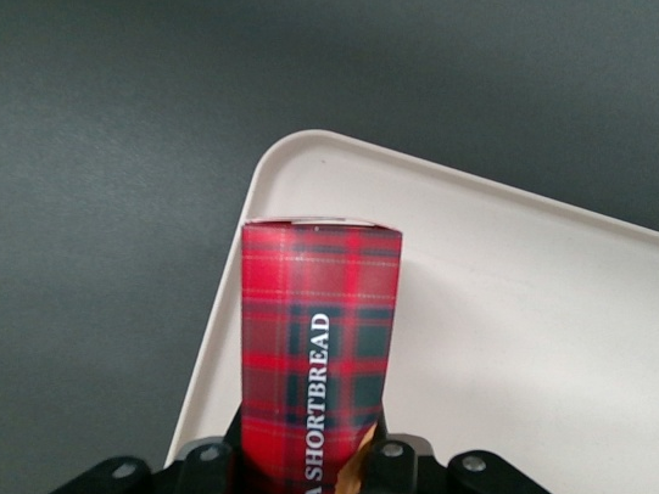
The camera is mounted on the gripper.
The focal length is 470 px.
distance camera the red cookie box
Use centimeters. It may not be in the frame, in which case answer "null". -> 12.2 cm
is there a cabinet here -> No
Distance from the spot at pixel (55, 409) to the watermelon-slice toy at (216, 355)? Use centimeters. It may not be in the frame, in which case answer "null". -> null
